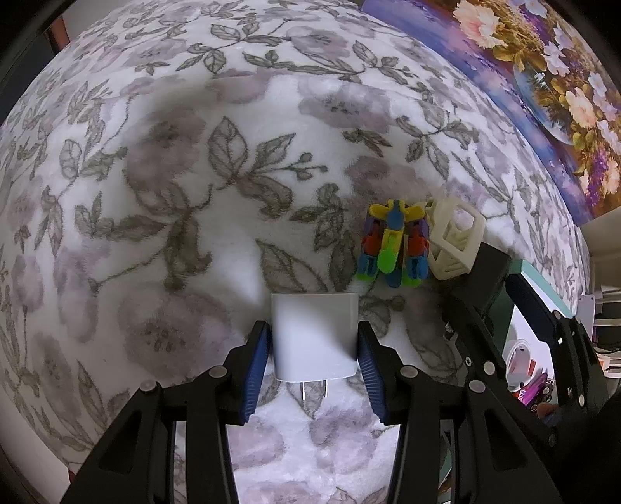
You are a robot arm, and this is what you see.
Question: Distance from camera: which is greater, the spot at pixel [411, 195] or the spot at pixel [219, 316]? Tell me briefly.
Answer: The spot at pixel [411, 195], by depth.

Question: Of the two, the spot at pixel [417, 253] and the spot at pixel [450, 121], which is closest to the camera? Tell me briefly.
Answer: Closer: the spot at pixel [417, 253]

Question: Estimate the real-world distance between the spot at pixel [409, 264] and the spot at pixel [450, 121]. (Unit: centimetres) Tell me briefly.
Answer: approx 16.1 cm

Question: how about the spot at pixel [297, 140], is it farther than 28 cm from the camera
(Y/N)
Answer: N

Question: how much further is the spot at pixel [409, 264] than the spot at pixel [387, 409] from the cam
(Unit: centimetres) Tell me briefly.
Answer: Approximately 4.8 cm.

